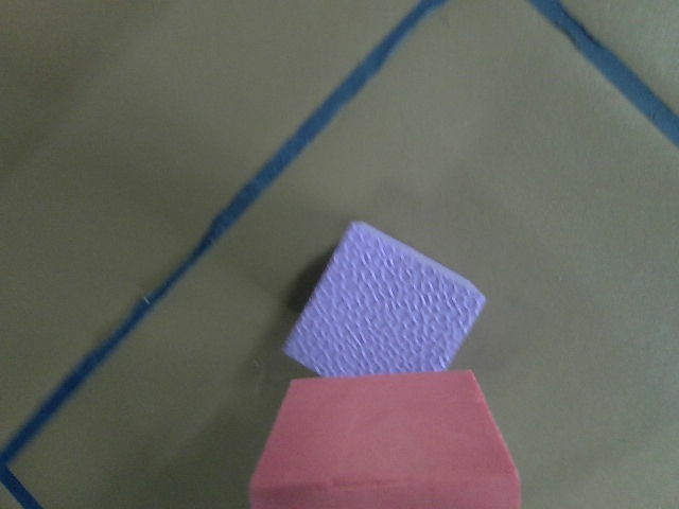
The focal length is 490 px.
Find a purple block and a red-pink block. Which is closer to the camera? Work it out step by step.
Purple block: pixel (387, 301), depth ≈ 19.3 cm
Red-pink block: pixel (387, 445), depth ≈ 13.4 cm
Compare the depths: 13.4 < 19.3
Closer to the camera: red-pink block
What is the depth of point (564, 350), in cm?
24.3
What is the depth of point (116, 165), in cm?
27.2
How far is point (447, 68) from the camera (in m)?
0.244
